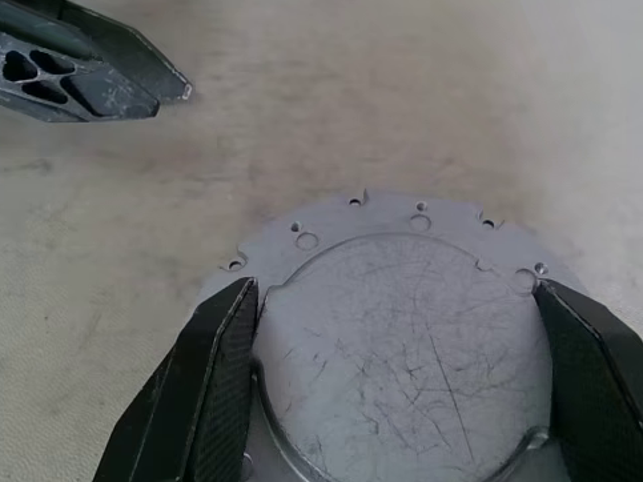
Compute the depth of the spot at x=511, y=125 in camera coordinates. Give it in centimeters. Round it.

about 17 cm

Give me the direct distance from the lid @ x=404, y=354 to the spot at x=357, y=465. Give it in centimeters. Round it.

about 2 cm

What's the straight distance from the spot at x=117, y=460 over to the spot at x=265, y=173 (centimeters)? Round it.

about 11 cm

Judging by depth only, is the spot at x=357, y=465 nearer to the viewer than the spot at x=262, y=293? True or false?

true

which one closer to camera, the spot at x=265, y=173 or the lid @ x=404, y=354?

the lid @ x=404, y=354

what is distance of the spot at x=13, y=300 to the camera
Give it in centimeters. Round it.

about 14 cm

